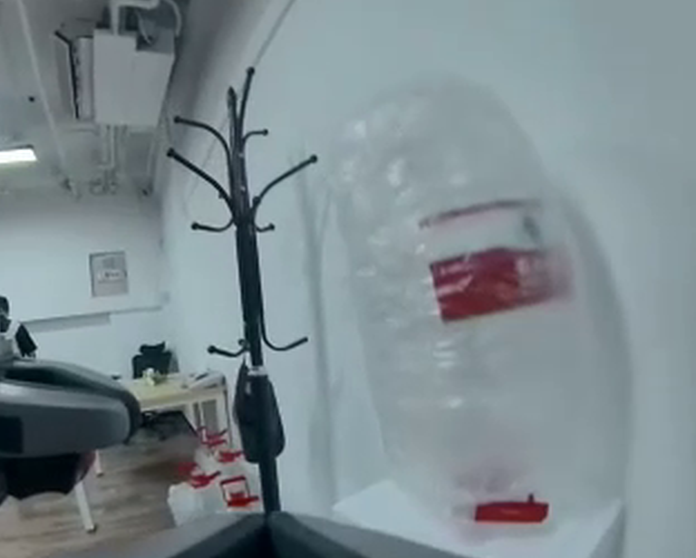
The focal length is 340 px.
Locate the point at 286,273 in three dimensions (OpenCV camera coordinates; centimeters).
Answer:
(-21.4, -2.3, 118.8)

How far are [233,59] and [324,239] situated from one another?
3.858 ft

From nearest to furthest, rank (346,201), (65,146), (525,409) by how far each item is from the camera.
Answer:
1. (525,409)
2. (346,201)
3. (65,146)

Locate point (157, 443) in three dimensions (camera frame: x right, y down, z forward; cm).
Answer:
(-182.6, 158.7, 265.7)

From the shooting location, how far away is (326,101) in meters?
0.965

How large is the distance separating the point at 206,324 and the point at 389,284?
203.5 cm

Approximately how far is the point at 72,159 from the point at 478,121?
153.70 inches

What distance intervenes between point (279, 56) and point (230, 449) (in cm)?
175.3

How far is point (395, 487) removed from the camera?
0.450 m

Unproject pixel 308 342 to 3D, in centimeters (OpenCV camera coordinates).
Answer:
(-12.4, 20.7, 108.9)

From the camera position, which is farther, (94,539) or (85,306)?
(85,306)

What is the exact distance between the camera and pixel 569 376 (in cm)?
34.5

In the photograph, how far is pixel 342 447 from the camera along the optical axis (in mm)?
946

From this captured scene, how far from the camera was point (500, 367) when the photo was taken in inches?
13.75

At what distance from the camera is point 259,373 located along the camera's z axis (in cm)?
85.2

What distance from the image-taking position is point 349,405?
3.037 ft

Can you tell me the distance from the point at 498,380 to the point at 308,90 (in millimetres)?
1015

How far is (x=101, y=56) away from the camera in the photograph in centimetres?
159.7

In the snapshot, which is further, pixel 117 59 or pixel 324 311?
pixel 117 59

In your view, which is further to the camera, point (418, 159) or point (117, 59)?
point (117, 59)

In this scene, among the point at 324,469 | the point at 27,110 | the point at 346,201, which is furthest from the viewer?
the point at 27,110

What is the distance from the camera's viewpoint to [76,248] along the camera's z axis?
3.065 metres

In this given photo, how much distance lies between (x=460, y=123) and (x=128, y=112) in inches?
108.40
